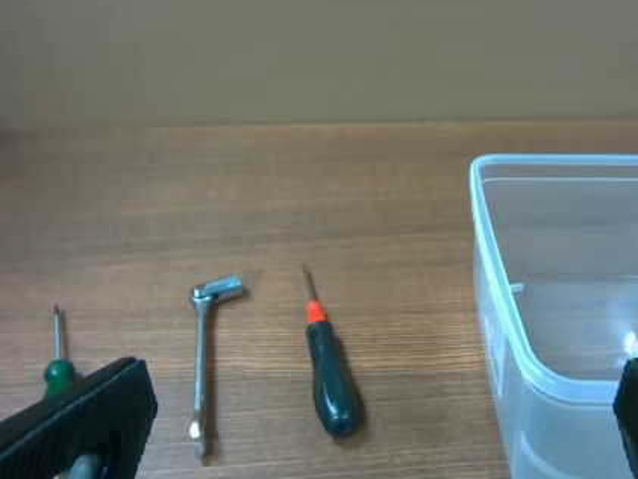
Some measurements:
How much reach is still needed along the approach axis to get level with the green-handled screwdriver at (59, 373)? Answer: That'd be 14.1 centimeters.
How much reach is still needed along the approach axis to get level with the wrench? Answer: That'd be 21.5 centimeters.
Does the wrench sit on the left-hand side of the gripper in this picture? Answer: Yes
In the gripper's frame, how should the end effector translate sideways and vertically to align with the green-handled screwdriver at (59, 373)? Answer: You'd move 19.2 centimeters to the left and 13.9 centimeters down.
